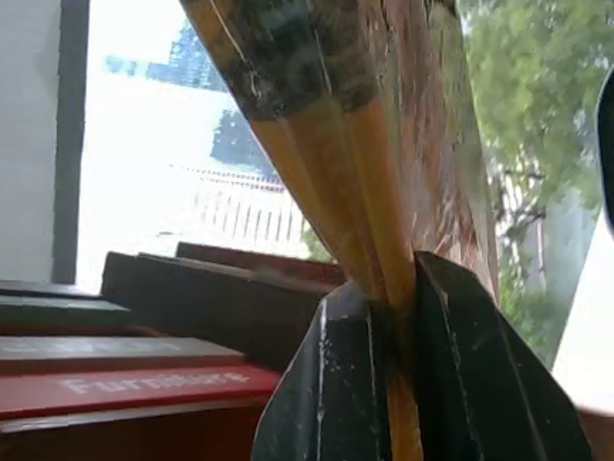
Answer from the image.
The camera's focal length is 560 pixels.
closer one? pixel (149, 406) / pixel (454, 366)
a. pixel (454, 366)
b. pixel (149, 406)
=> a
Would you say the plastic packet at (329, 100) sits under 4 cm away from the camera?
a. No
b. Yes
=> a
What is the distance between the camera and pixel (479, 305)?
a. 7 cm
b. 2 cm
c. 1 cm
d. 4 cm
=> a
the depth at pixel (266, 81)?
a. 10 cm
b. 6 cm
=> b
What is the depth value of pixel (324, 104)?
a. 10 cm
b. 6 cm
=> b
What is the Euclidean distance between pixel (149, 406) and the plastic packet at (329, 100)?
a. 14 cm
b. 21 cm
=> a
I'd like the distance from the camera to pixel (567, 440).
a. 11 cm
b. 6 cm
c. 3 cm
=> b
